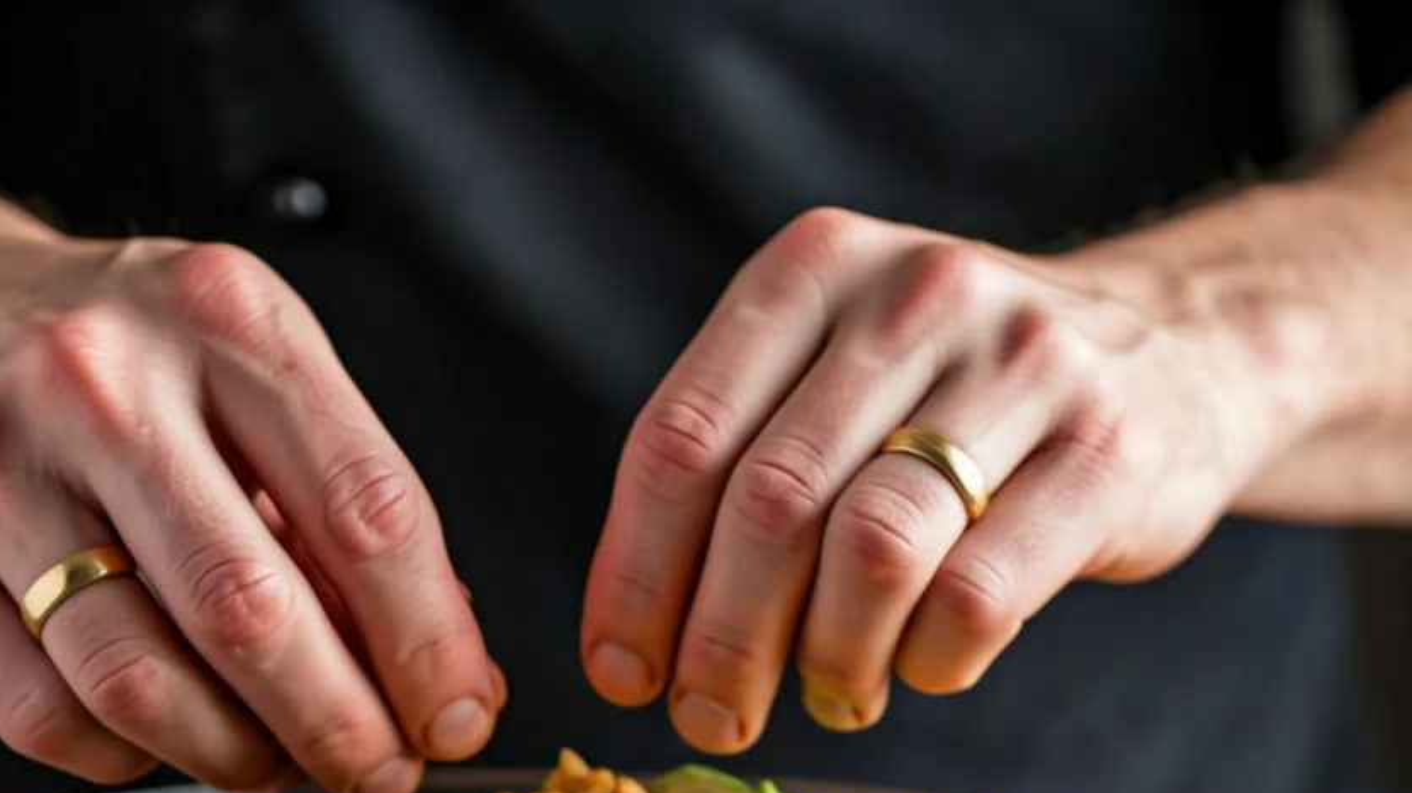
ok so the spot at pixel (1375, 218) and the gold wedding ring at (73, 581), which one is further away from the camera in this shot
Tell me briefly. The spot at pixel (1375, 218), by depth.
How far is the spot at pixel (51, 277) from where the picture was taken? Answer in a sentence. That's 0.649 m.
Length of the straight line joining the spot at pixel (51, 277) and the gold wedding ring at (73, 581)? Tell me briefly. Straight line: 0.068 m.
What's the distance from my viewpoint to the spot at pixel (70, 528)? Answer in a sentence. I'd estimate 0.623 m.
